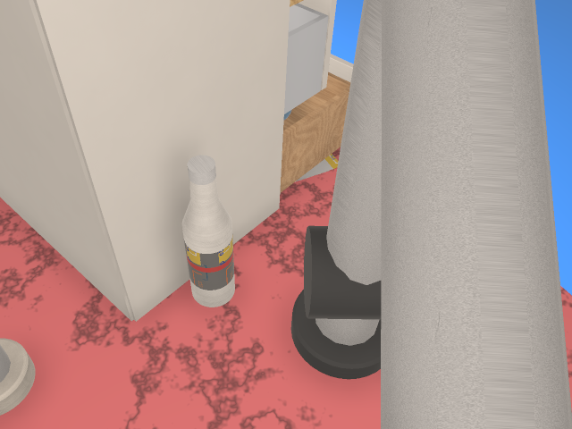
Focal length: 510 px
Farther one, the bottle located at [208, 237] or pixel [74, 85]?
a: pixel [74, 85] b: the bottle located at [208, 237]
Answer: b: the bottle located at [208, 237]
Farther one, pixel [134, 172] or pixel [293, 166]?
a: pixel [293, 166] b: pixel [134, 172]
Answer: a: pixel [293, 166]
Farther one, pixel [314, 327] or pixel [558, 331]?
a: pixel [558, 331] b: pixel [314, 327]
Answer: b: pixel [314, 327]
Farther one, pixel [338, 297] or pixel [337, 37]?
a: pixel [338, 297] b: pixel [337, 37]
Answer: b: pixel [337, 37]
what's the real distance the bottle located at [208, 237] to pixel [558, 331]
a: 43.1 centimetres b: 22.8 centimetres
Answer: a: 43.1 centimetres
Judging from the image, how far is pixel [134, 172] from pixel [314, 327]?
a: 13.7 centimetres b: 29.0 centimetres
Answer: b: 29.0 centimetres
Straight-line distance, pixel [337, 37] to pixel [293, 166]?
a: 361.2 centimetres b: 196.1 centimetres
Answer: b: 196.1 centimetres
